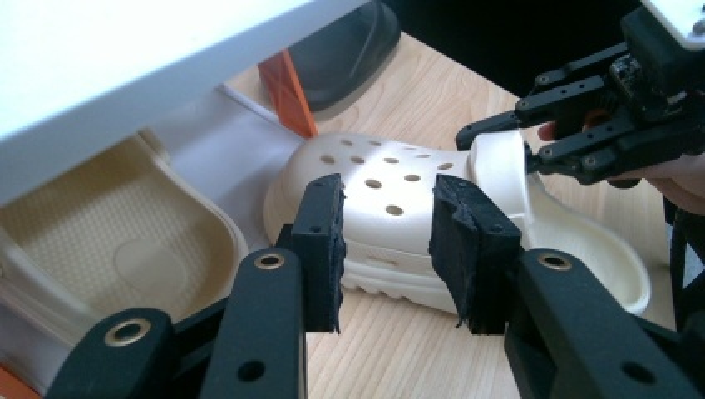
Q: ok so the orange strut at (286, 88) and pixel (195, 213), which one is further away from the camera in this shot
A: the orange strut at (286, 88)
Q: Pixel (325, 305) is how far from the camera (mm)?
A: roughly 79 mm
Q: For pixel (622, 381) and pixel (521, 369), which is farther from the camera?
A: pixel (521, 369)
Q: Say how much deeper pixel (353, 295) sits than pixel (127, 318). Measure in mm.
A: roughly 186 mm
